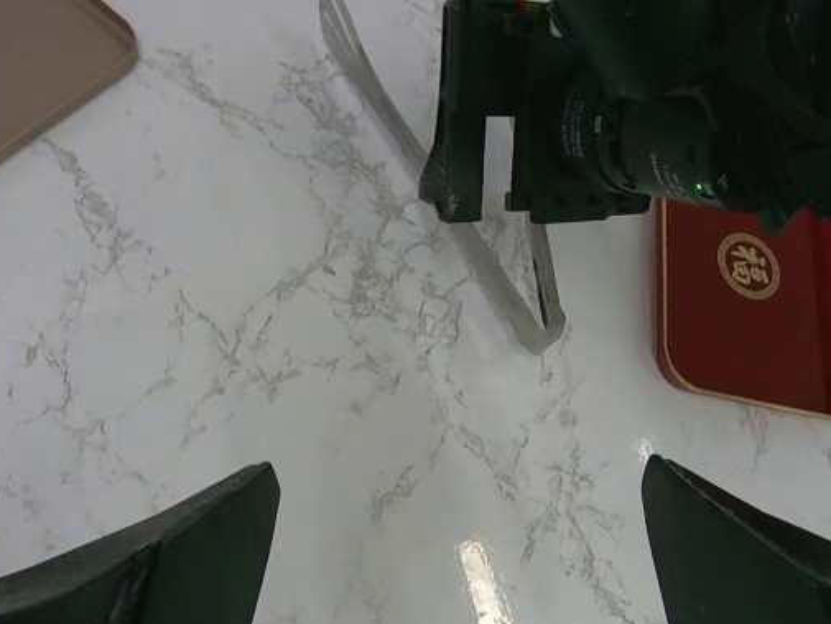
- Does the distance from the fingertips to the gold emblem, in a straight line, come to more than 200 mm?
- Yes.
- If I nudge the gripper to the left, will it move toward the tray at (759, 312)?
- No.
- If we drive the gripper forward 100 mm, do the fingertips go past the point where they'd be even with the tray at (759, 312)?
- No.
